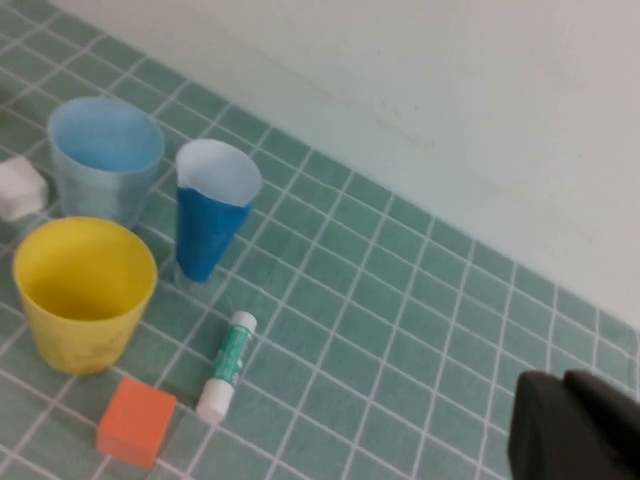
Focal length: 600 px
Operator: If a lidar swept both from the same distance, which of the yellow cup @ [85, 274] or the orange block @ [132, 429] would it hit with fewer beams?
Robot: the orange block
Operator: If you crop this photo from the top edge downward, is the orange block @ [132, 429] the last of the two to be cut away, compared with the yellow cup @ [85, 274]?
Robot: yes
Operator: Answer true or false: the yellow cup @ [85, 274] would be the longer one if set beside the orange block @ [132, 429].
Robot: true
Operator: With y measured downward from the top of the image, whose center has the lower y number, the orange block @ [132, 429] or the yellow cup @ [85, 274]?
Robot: the yellow cup
